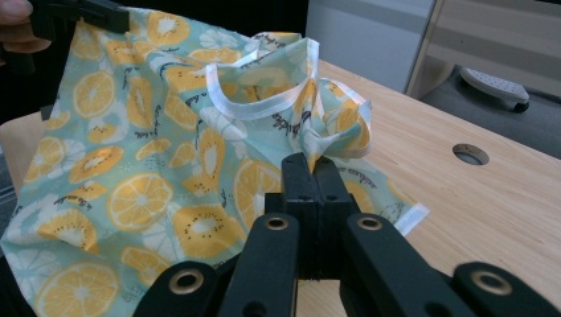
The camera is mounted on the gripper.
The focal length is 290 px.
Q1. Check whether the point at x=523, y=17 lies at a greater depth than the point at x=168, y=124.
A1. Yes

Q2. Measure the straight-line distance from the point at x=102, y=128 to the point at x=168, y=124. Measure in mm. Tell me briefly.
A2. Roughly 73 mm.

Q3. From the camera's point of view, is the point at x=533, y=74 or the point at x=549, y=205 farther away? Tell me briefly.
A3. Farther: the point at x=533, y=74

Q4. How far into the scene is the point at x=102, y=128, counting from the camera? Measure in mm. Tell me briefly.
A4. Looks like 233 mm.

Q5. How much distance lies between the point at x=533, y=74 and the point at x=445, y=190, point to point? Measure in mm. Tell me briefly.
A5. Close to 1161 mm.

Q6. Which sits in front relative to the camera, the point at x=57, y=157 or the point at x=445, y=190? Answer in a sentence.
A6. That would be the point at x=57, y=157.

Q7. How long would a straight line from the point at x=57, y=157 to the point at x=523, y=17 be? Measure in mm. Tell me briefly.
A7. 1473 mm

